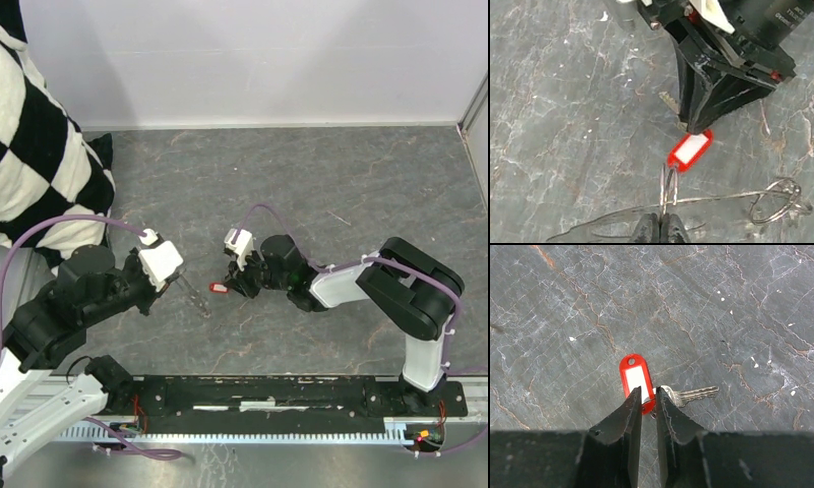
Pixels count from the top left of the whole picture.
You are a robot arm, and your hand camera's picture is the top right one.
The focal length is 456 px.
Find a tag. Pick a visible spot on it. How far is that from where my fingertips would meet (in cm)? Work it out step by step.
Where the fingertips would meet: at (660, 221), depth ≈ 14.9 cm
Tag: at (689, 149), depth ≈ 38.9 cm
Ahead = object depth - fingertip depth = 38.9 - 14.9 = 24.0 cm
Right of the fingertips ≈ 2.1 cm
Down from the fingertips ≈ -3.2 cm
Distance = sqrt(ahead^2 + right^2 + down^2) = sqrt(24.0^2 + 2.1^2 + (-3.2)^2) = 24.3 cm
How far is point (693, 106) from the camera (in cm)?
34.3
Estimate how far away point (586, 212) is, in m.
0.413
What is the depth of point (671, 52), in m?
0.427
